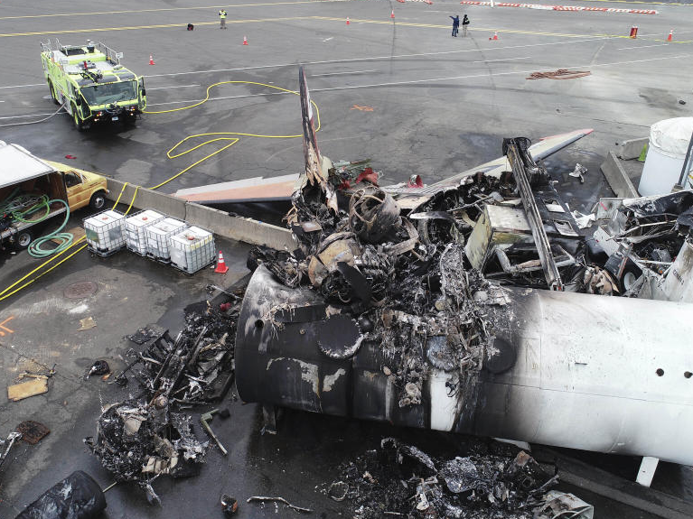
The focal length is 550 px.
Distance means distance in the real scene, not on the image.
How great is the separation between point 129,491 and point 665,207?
1428cm

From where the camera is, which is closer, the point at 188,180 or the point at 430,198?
the point at 430,198

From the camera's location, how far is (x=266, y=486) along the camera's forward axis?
9.67 m

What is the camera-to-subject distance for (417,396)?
9299mm

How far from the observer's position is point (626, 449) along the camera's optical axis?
945cm

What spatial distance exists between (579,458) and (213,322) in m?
8.13

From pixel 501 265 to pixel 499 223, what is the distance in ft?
3.43

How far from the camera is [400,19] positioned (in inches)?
1845

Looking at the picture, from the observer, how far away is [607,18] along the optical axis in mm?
47391

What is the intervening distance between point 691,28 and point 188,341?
159ft

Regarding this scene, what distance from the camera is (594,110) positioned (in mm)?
28421

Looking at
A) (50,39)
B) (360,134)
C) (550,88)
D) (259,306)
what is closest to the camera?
(259,306)

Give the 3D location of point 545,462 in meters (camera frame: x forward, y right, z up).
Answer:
(10.26, 3.67, -3.76)

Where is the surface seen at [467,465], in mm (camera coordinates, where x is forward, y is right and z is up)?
(9789, 2139, -3647)

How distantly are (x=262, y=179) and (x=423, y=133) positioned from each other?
933cm

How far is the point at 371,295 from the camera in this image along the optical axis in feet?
33.3

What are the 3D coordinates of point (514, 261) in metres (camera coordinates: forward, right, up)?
(12.17, 3.66, -0.04)

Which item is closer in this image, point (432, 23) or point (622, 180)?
point (622, 180)

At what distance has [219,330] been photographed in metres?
12.6

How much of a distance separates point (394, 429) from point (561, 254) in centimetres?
516

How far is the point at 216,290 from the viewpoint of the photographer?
14.5 m

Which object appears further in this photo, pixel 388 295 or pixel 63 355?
pixel 63 355

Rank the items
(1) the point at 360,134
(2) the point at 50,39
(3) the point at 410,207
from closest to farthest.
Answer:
(3) the point at 410,207 < (1) the point at 360,134 < (2) the point at 50,39
